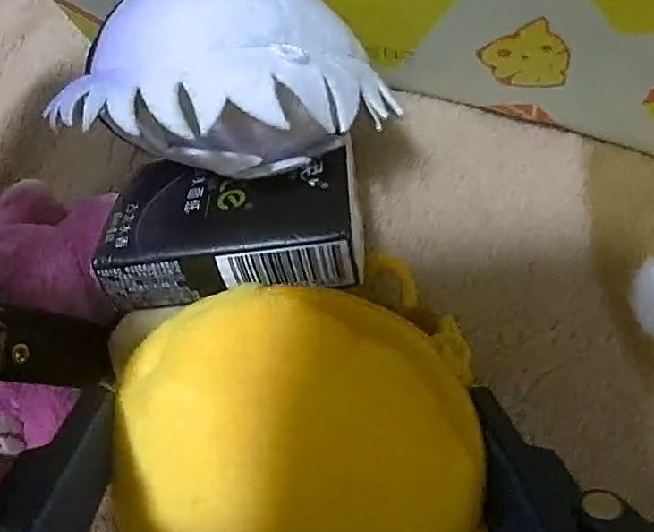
estimated 3D distance, point column 182, row 355 to point column 622, row 456	0.104 meters.
point column 432, row 369 depth from viewpoint	0.101 meters.
point column 297, row 425 z distance from camera	0.092 meters.
farthest of point column 480, row 411 and point column 574, row 271	Point column 574, row 271.
point column 438, row 130 or point column 182, row 355 nearer camera	Point column 182, row 355.
measured depth of point column 622, row 456	0.114 meters.
point column 438, row 130 distance from point column 574, row 271	0.058 meters.
